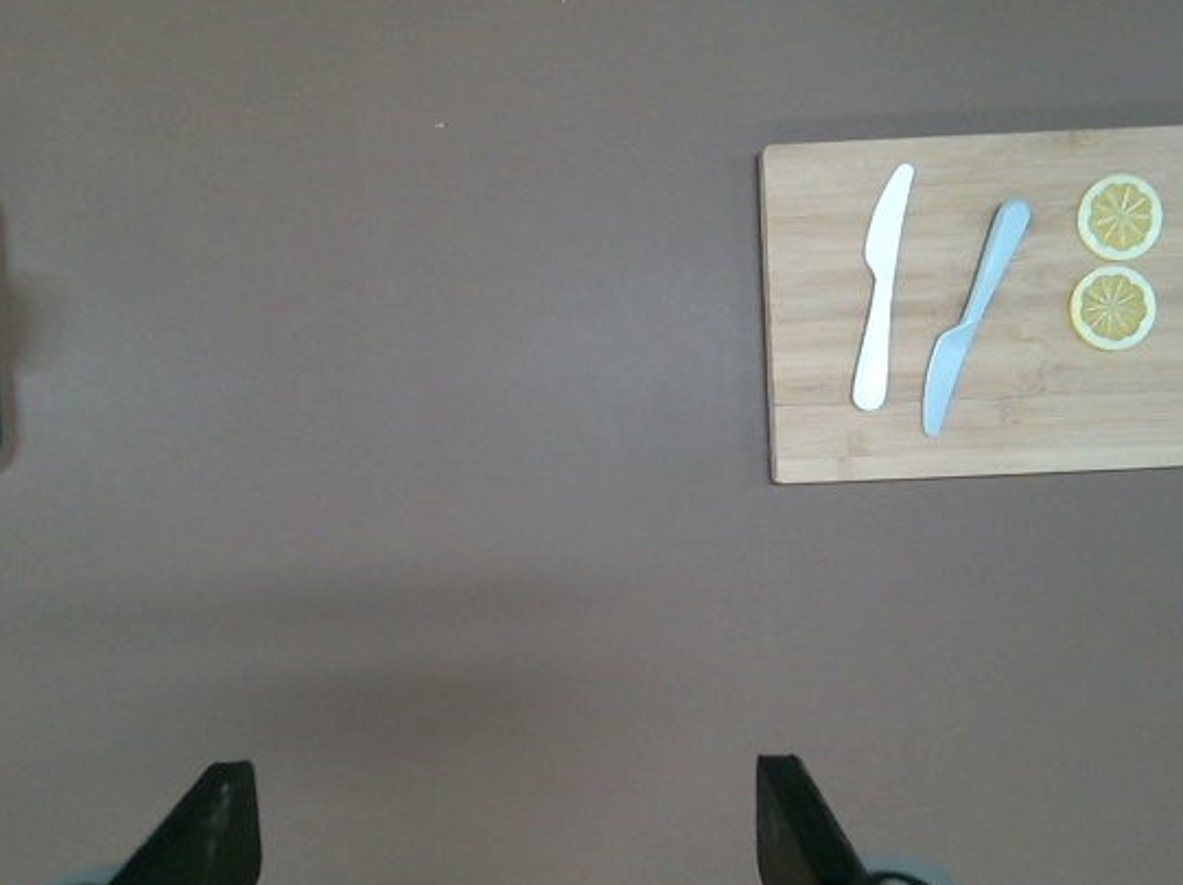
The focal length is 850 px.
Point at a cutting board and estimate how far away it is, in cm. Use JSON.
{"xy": [1046, 400], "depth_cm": 59.5}
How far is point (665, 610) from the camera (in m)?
0.616
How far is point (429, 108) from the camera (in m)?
0.608
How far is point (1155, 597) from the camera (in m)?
0.608
